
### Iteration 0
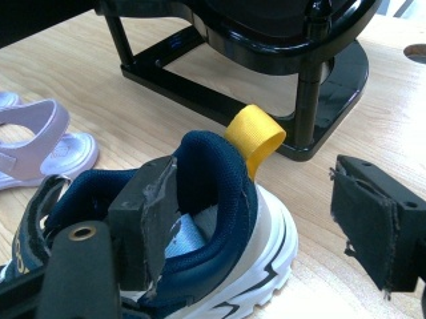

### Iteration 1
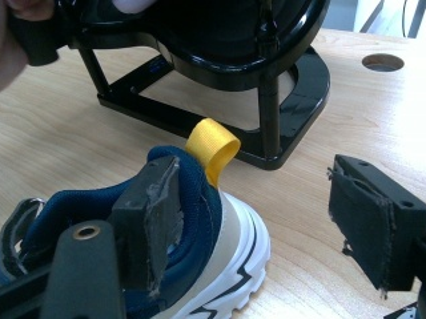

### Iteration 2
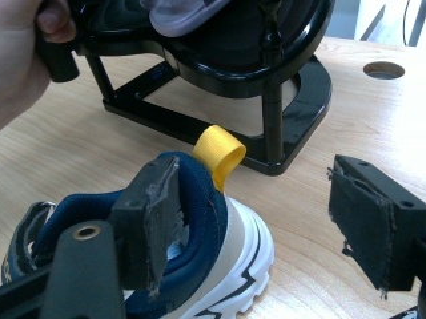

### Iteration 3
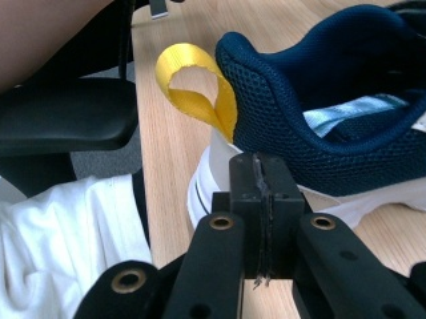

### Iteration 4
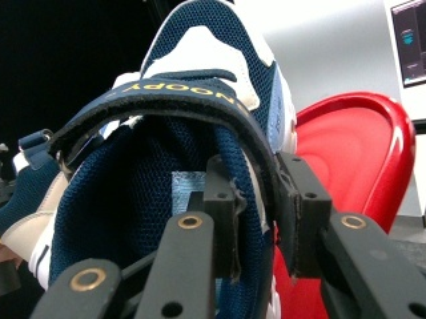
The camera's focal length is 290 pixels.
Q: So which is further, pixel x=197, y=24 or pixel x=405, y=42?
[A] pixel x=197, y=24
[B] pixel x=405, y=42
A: B
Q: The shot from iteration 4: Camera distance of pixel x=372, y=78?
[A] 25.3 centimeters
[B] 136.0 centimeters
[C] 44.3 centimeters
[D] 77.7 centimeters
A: B
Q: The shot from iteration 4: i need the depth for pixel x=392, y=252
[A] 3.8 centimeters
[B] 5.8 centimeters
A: B
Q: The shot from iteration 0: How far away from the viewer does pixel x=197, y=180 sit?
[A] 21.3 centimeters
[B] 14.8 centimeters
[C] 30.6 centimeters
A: B
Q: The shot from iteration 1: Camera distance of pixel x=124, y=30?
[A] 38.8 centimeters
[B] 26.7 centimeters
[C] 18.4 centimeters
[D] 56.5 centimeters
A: B
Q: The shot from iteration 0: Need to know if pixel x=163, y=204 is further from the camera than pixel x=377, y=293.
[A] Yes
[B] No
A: B
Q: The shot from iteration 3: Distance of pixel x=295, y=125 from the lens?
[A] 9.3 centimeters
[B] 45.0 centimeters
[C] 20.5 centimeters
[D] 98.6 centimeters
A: A
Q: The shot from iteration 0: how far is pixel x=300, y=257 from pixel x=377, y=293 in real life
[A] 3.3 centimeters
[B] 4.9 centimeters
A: B
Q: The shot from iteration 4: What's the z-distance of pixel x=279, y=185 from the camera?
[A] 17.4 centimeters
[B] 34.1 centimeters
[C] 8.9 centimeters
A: C
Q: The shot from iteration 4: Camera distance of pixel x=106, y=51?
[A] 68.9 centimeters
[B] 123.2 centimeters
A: B
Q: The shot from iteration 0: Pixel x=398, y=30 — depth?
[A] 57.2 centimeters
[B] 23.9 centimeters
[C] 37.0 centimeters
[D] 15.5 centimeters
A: C
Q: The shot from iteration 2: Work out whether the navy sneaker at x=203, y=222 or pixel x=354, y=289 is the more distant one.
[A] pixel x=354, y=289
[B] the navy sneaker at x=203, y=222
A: A
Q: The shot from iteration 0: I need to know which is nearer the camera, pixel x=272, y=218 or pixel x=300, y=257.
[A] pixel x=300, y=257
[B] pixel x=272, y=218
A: B
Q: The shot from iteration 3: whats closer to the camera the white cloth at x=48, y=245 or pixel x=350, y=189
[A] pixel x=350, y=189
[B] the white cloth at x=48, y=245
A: A
